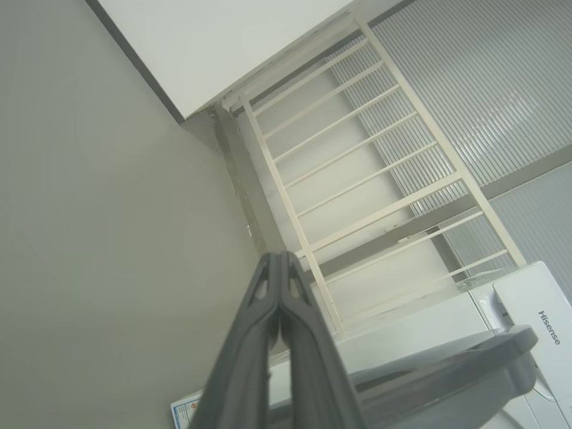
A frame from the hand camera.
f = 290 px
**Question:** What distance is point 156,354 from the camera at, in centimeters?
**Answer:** 66.1 centimeters

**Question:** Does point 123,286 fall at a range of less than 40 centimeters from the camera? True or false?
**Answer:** false

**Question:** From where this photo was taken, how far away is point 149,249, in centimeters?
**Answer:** 77.9 centimeters

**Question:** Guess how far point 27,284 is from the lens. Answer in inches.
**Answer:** 19.4 inches

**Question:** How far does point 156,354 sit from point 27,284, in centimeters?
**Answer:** 30.5 centimeters

